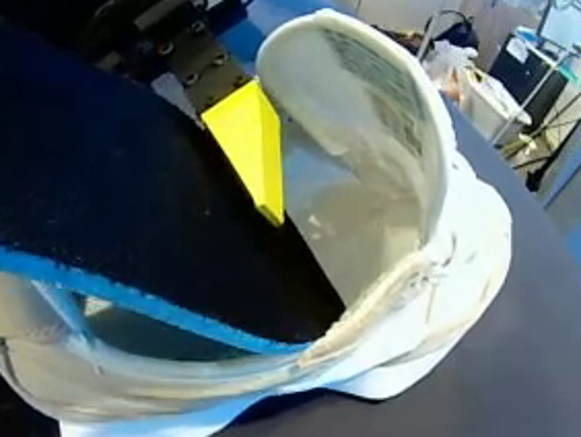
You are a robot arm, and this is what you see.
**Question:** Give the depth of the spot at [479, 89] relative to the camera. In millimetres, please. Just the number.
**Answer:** 2045

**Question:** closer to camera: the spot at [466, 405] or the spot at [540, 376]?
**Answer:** spot at [466, 405]

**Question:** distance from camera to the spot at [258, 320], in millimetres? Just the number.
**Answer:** 90

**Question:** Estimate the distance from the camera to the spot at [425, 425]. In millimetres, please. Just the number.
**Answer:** 209

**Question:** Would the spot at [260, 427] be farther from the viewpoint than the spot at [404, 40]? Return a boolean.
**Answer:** False

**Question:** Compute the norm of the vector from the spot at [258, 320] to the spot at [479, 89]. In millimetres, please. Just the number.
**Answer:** 2311

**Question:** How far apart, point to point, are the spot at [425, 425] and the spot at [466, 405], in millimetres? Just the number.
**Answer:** 35

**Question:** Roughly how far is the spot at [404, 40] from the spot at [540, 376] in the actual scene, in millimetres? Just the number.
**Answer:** 2661

